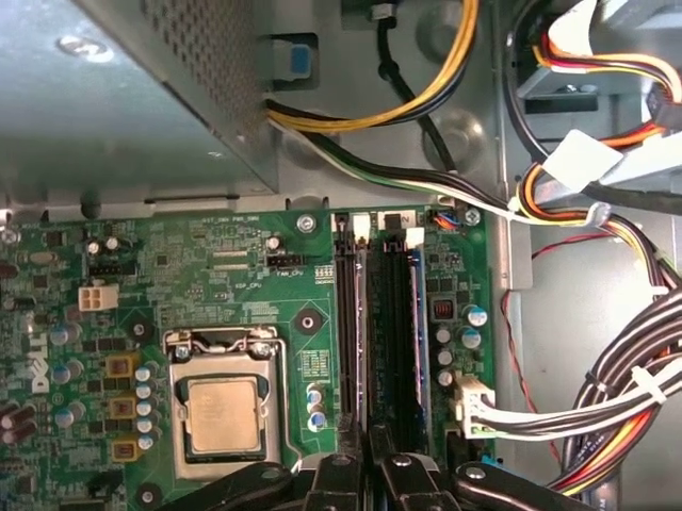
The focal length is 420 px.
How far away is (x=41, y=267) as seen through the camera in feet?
0.623

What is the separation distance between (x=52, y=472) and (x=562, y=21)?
27.1cm

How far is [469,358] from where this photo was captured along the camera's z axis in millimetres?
183

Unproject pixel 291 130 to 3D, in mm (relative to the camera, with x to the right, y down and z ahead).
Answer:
(-20, -55, 176)

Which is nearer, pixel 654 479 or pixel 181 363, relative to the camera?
pixel 181 363

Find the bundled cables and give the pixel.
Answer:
(597, 405)

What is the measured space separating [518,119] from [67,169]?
5.61 inches

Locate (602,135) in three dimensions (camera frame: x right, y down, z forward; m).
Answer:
(0.121, -0.058, 0.193)

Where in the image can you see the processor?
(222,413)

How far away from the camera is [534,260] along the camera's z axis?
20.2 centimetres

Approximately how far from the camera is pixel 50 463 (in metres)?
0.190

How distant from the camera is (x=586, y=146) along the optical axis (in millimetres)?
107

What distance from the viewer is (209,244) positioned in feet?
0.622

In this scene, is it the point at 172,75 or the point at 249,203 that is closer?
the point at 172,75

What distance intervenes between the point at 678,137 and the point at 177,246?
0.179 meters

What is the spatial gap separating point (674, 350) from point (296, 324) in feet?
0.451

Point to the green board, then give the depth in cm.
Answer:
(193, 267), 18.9 cm

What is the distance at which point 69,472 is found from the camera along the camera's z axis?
190mm

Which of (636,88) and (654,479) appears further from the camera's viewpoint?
(654,479)

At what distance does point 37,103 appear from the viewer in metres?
0.077
